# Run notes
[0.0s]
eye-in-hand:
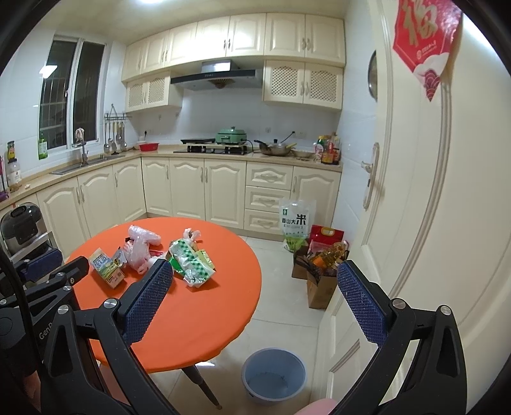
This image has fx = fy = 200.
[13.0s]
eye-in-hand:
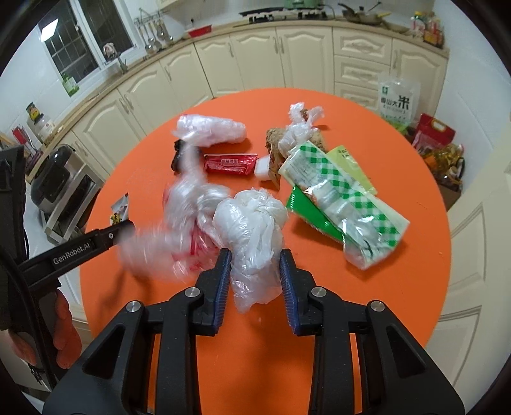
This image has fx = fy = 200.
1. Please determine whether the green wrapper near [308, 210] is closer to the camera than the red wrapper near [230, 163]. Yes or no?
Yes.
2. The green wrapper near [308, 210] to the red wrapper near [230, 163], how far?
0.4 ft.
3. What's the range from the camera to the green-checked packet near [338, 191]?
0.6 ft.
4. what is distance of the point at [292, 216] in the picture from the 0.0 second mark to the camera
5.6 ft.
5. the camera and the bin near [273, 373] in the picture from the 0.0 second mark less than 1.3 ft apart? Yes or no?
No.
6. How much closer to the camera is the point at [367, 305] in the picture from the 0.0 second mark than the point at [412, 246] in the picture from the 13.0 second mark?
0.3 ft.
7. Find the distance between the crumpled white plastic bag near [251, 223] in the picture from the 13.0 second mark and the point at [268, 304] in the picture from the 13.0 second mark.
0.3 ft.
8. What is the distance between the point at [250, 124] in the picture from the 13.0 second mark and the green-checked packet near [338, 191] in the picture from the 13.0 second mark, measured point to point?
0.7 ft.
